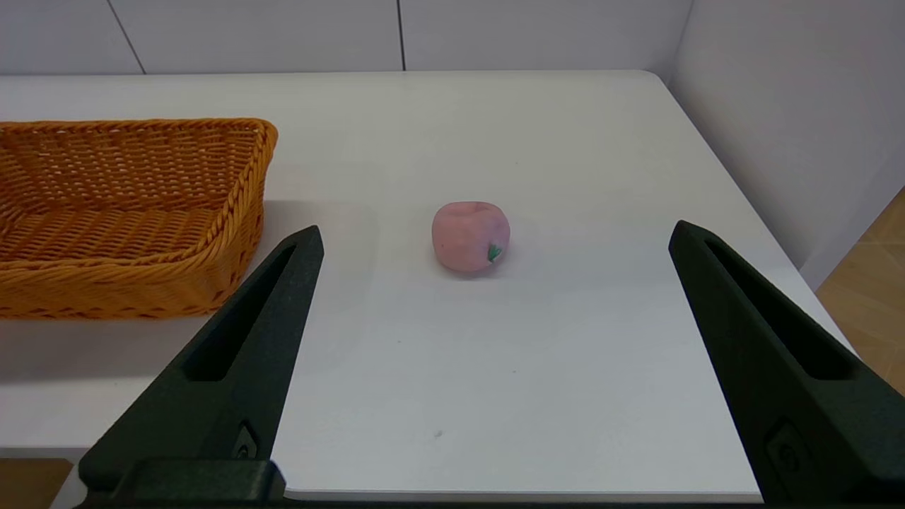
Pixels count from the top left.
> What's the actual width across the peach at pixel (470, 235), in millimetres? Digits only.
63
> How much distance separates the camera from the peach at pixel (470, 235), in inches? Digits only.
14.2
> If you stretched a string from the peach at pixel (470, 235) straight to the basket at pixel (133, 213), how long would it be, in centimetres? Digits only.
34.9
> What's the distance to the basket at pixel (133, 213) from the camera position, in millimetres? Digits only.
456
